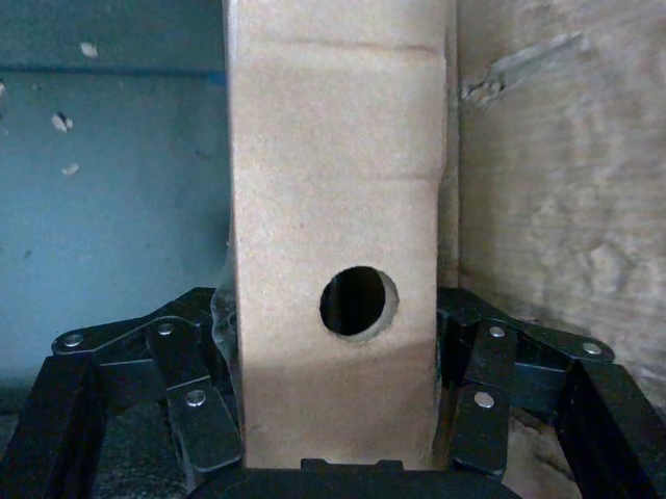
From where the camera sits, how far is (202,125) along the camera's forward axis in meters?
0.240

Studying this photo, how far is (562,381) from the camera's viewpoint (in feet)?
0.360

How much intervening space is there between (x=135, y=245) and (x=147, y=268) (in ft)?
0.046

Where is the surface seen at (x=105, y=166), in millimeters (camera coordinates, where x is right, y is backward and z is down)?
(-119, -230, -43)

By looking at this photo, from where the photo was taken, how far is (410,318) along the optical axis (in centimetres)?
12.0

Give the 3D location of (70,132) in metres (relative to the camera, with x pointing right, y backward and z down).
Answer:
(-0.134, -0.223, -0.060)

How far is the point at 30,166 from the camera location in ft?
0.722

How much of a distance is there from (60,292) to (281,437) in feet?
0.589

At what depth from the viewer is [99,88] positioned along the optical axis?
222 millimetres

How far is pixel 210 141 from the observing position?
24.3cm

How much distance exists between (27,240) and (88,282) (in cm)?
3.7

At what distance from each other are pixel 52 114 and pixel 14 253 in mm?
74

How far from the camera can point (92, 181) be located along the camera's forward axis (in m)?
0.229

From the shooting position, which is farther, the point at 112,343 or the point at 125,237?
the point at 125,237

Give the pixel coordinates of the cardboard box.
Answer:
(331,199)

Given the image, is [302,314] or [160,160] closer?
[302,314]

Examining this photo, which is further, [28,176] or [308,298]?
[28,176]

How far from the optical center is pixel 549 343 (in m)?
0.113
